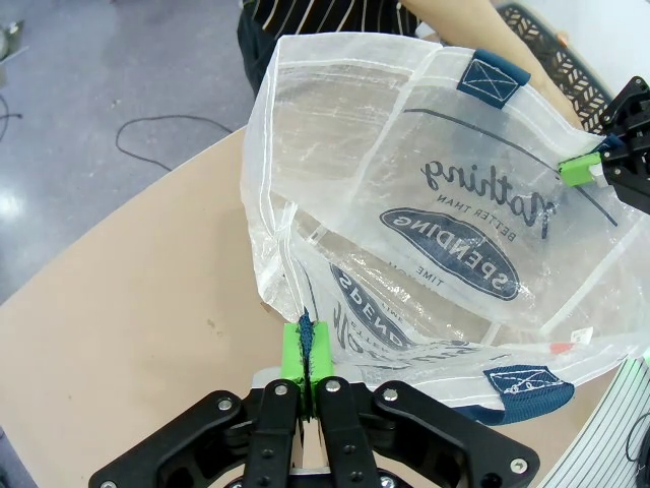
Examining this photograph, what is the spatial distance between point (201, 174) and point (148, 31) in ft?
5.961

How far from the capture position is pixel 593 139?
8.70 inches

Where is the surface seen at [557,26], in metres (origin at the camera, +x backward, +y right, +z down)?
(-0.638, 0.557, -0.532)

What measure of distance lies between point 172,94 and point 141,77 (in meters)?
0.223

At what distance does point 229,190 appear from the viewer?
0.400m

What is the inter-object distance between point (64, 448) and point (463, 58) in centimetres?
52.8

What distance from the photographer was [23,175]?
4.226 ft

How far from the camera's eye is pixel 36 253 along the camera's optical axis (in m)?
1.211

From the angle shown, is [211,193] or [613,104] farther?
[211,193]

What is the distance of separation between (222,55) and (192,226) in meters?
1.554

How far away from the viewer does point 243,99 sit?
4.991 feet

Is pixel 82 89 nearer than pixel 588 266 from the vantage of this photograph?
No

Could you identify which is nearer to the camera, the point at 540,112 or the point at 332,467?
the point at 332,467

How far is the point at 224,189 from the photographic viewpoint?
40.0 centimetres

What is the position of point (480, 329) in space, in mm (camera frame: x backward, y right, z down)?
(-375, 173, 89)

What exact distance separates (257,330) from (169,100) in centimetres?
148.7

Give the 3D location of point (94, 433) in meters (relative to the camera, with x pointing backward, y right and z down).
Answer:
(-0.308, -0.249, 0.200)

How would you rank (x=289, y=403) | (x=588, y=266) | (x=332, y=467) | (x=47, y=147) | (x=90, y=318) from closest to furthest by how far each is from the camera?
(x=332, y=467), (x=289, y=403), (x=588, y=266), (x=90, y=318), (x=47, y=147)

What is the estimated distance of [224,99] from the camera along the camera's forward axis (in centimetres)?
150.8

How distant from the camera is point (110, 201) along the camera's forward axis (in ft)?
4.311

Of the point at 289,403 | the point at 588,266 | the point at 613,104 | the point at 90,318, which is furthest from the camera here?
the point at 90,318

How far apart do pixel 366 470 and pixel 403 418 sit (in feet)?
0.080

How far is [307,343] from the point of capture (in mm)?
135
